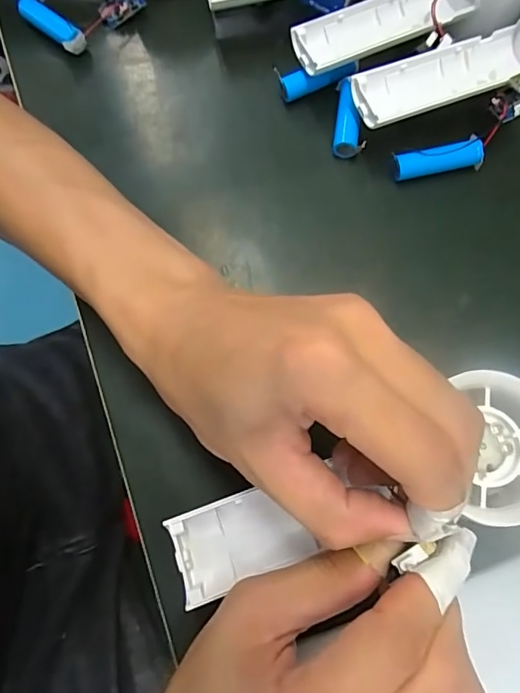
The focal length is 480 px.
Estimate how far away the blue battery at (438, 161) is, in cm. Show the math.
Edge pixels: (394, 165), (484, 151)
Actual size ≈ 5.2 cm
Size in pixels = √((484 − 394)² + (165 − 151)²) = 91 px
Distance = focal length × actual size / size in pixels = 480 × 5.2 / 91 = 27.4 cm
